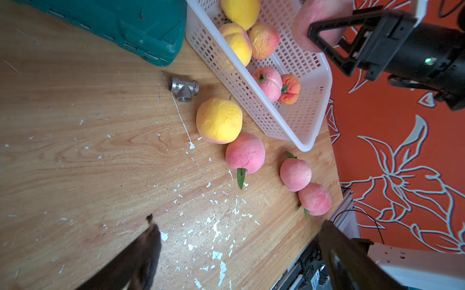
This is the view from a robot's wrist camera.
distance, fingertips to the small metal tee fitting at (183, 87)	23.6 centimetres.
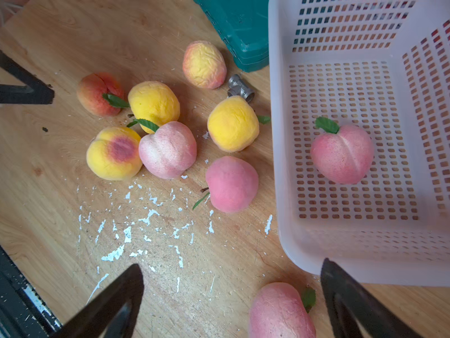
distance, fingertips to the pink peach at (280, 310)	15.7 centimetres.
